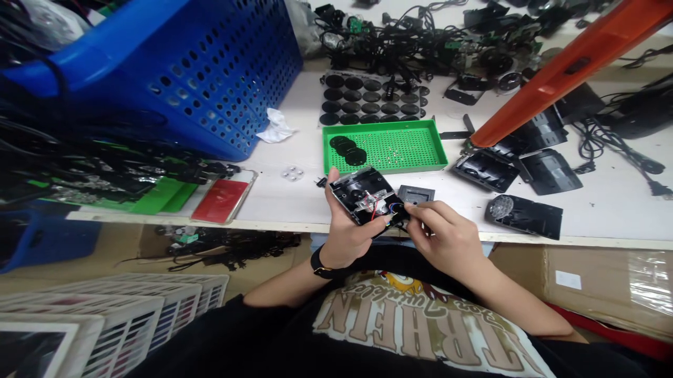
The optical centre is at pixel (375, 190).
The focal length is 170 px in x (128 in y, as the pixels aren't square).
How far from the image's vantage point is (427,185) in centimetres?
35.2

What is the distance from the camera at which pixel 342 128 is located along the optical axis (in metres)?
0.365

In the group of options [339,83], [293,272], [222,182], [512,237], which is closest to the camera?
[293,272]

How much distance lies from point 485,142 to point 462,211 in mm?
184

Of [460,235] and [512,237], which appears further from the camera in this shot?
[512,237]

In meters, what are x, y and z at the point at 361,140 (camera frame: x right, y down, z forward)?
(-0.032, -0.151, 0.382)

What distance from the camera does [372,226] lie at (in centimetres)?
19.6

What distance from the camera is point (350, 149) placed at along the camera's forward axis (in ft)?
1.216

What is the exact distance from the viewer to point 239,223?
326mm

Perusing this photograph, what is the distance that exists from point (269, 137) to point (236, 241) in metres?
0.553

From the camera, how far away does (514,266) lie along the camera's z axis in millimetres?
485

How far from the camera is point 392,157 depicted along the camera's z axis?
366 millimetres

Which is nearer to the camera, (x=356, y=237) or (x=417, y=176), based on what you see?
(x=356, y=237)

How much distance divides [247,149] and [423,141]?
1.251 ft

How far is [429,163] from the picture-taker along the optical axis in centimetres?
36.4

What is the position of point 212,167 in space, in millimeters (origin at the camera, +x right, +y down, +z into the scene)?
(-286, -55, 296)

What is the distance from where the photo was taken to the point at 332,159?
1.196ft

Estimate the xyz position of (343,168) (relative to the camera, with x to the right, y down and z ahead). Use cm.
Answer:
(-6.9, -6.3, 35.9)

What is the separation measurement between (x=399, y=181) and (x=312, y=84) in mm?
415

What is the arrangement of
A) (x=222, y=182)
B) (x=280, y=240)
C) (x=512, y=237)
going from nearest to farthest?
(x=512, y=237)
(x=222, y=182)
(x=280, y=240)

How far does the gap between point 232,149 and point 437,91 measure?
51.3 cm

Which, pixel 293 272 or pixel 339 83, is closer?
pixel 293 272

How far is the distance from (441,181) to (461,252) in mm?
217
